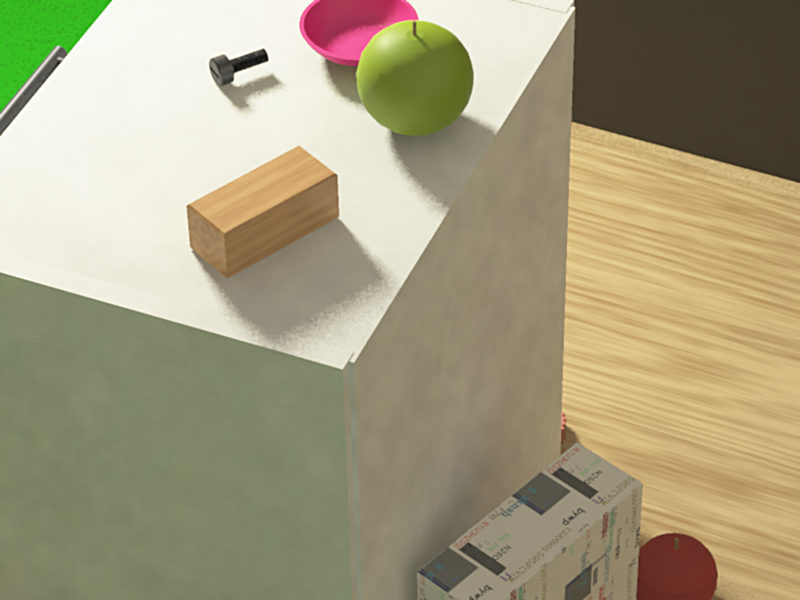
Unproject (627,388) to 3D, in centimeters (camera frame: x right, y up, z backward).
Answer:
(18.1, -7.0, -221.8)

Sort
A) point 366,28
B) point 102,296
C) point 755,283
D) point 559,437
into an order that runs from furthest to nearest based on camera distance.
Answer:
point 755,283, point 559,437, point 366,28, point 102,296

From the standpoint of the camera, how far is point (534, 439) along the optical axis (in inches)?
80.13

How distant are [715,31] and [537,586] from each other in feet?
2.263

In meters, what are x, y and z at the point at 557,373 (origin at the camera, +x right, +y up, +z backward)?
(0.116, -0.054, -2.049)

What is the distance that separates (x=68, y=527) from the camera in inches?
70.54

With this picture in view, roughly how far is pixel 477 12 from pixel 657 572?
17.37 inches

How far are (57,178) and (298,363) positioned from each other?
22.2 cm

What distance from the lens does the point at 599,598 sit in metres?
1.887

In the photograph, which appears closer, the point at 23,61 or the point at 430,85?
the point at 430,85

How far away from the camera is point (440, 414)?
5.864 ft

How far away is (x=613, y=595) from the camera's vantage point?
190.1cm

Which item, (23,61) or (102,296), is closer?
(102,296)

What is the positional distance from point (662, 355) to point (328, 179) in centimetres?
64.9

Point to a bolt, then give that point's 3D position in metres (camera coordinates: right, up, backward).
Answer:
(230, 67), at (-0.107, 0.147, -1.772)

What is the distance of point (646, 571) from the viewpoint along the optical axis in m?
2.011

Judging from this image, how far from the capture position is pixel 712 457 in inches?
85.07

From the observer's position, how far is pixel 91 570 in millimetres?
1812
